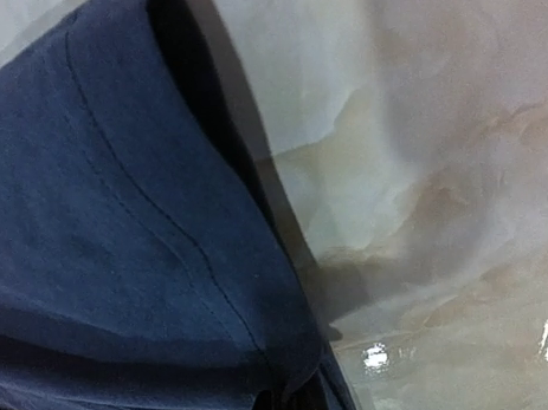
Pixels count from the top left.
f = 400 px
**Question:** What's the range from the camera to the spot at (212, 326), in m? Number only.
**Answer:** 0.103

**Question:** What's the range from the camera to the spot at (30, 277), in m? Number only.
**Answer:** 0.104

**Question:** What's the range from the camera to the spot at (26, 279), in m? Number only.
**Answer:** 0.106

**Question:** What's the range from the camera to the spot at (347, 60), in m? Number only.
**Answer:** 0.069

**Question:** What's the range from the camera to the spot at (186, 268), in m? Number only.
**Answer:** 0.093

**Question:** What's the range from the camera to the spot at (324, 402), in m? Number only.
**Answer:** 0.112

